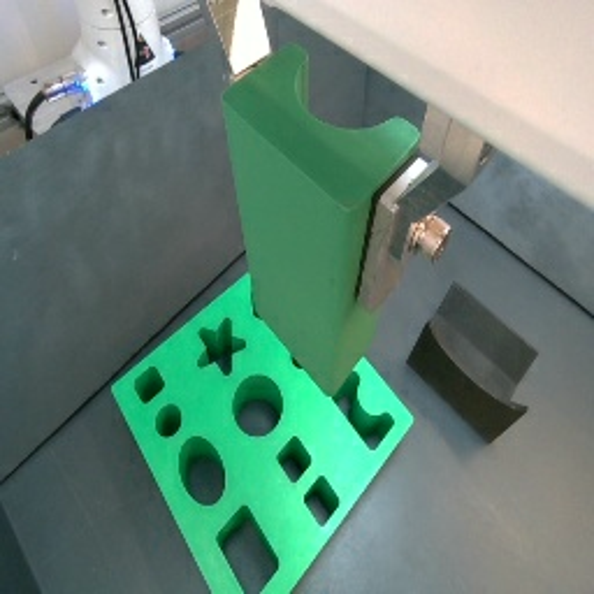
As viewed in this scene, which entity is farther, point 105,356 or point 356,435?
point 105,356

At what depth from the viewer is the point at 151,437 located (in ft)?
1.156

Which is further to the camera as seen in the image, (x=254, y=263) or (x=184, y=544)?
(x=184, y=544)

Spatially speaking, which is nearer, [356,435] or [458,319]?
[356,435]

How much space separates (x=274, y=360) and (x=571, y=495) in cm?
35.2

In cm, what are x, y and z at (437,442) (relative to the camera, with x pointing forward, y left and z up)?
(42.2, -17.2, -12.5)

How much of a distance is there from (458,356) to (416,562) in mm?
199

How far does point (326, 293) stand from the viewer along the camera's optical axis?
0.132m

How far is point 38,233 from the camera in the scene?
1.033ft

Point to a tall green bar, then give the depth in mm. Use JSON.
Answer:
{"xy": [298, 209], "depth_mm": 119}

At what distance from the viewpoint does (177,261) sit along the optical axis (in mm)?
462

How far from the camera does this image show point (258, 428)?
41.3 cm

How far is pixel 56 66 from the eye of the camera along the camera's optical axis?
75.5cm

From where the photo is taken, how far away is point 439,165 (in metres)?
0.094

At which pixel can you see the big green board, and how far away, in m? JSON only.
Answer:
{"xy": [249, 442], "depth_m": 0.357}

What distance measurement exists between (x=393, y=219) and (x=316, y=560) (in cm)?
33.1

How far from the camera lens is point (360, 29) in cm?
7.4

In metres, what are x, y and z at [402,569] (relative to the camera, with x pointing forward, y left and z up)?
(0.360, -0.113, -0.203)

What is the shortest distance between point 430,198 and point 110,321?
394 mm
